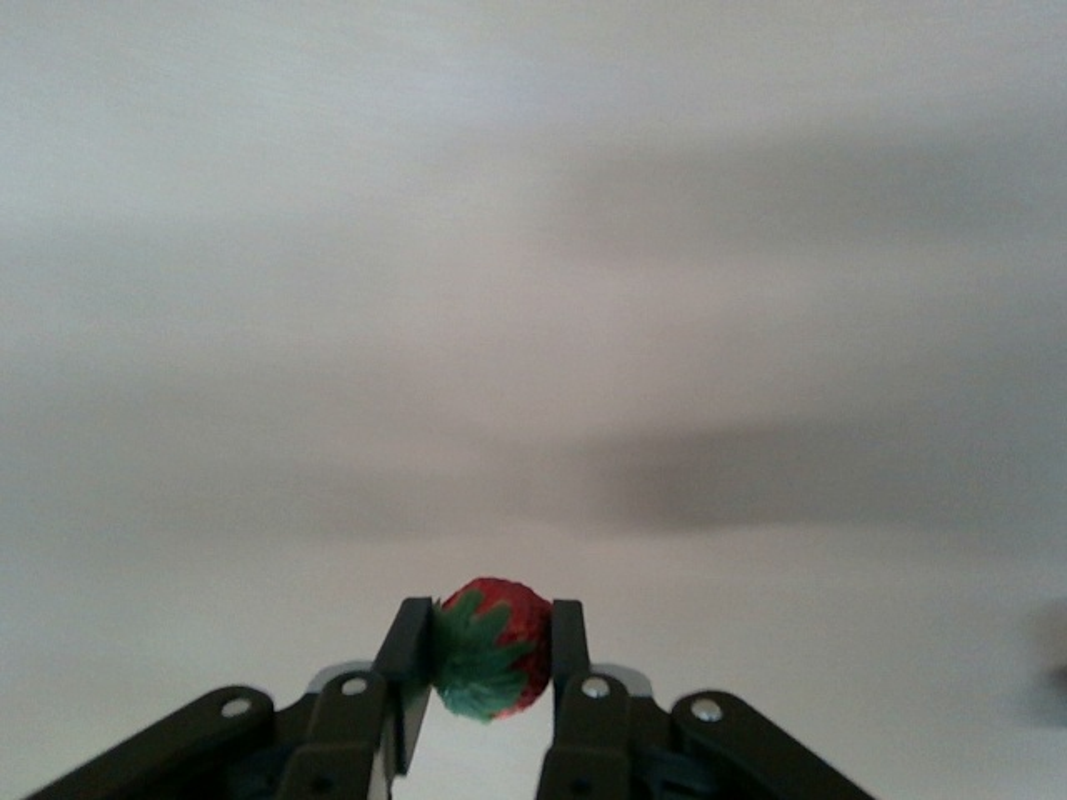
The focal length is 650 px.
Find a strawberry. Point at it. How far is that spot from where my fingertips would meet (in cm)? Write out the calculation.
Where the fingertips would meet: pixel (495, 637), depth ≈ 16.4 cm
Strawberry: pixel (494, 625), depth ≈ 14.2 cm
Ahead = object depth − fingertip depth = 14.2 − 16.4 = -2.2 cm
Right of the fingertips ≈ 0.1 cm
Down from the fingertips ≈ -1.1 cm
Straight-line distance = √(ahead² + right² + down²) = √((-2.2)² + 0.1² + (-1.1)²) = 2.5 cm
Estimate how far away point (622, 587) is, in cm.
26.1
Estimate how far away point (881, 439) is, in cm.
22.0
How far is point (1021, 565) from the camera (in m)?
0.23
